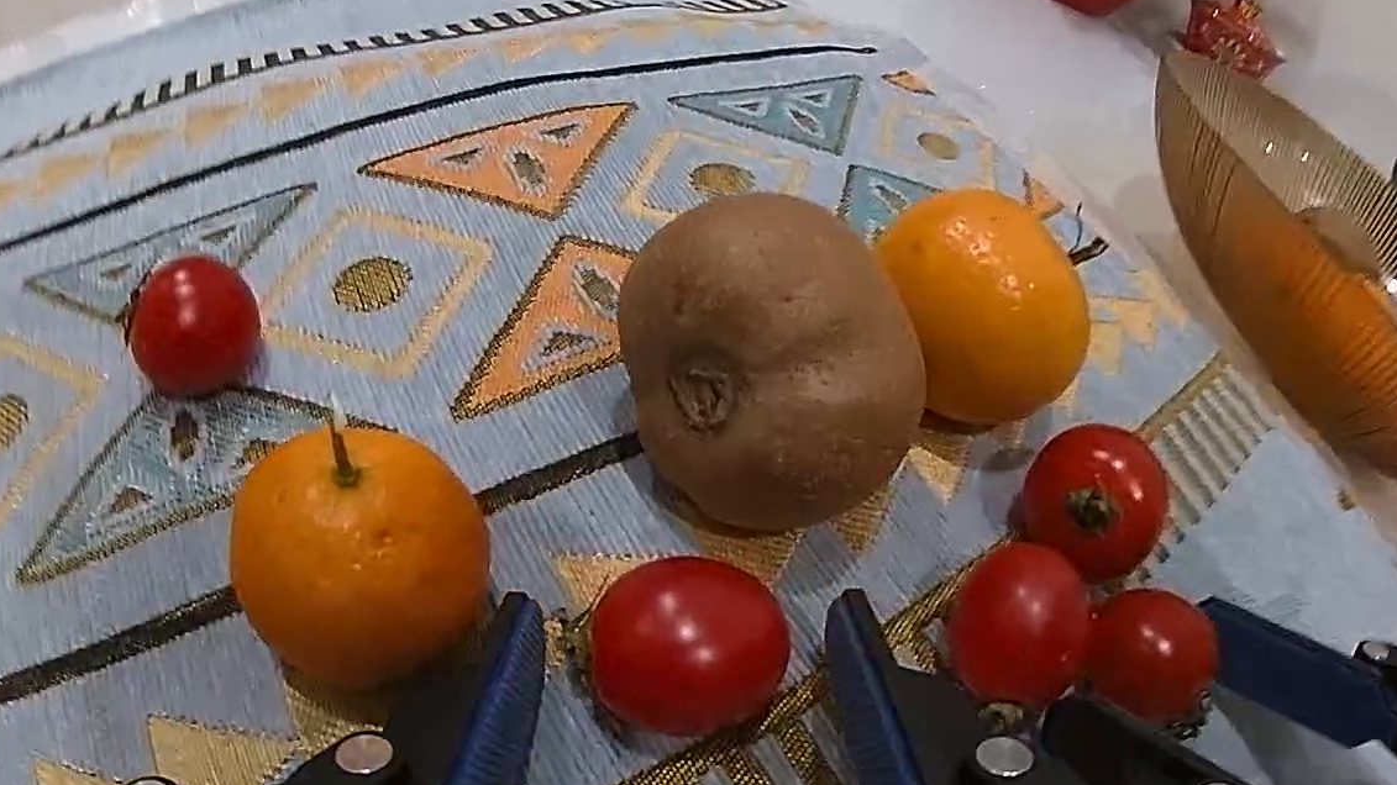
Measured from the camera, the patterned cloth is 0.112m away.
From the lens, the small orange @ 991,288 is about 0.145m away.
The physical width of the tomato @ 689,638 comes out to 0.031m.
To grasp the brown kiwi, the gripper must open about 0.050m.
